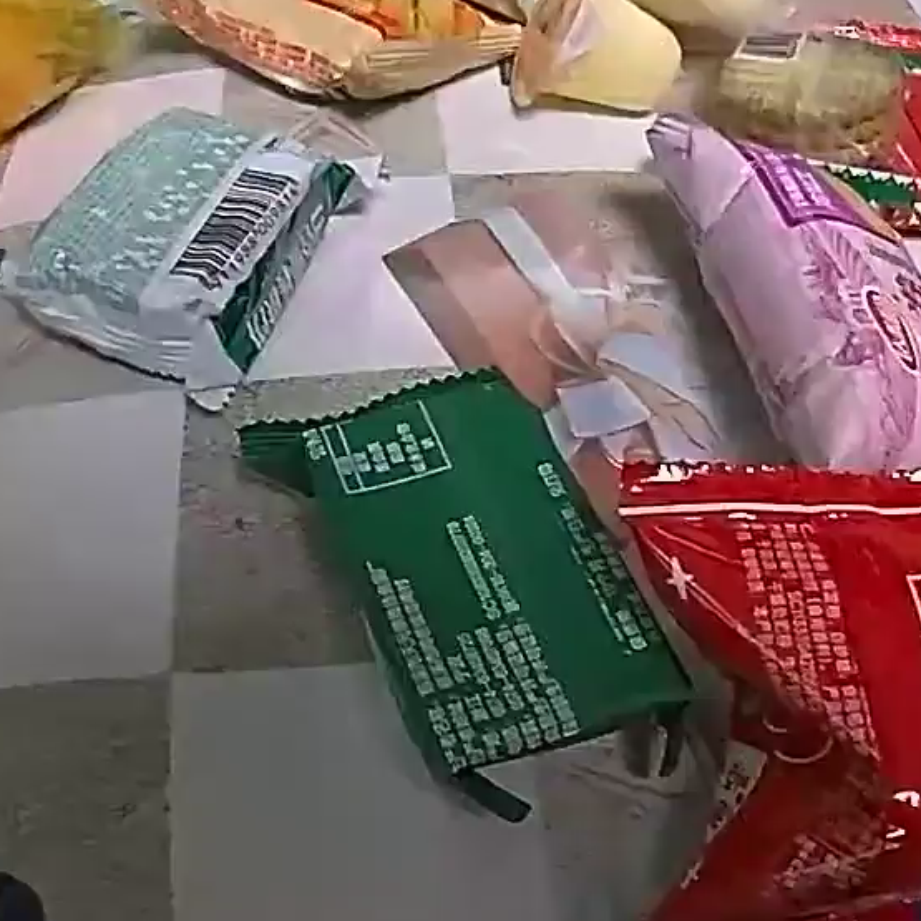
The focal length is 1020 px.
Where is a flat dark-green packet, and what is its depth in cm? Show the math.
Pixel: (483, 588)
Endpoints: (368, 631), (589, 503)
Size in the image = √((589 − 368)² + (631 − 503)²) = 255 px
Actual size ≈ 4.2 cm
Distance = focal length × actual size / size in the image = 1020 × 4.2 / 255 = 16.8 cm
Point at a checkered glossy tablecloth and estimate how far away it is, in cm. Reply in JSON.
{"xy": [185, 779], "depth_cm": 16.8}
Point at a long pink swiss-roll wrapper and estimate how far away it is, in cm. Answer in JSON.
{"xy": [832, 297], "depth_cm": 17.3}
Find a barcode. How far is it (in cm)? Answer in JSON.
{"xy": [208, 249], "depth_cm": 19.4}
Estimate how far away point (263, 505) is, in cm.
19.6
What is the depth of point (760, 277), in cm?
18.7
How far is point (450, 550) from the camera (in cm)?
16.3
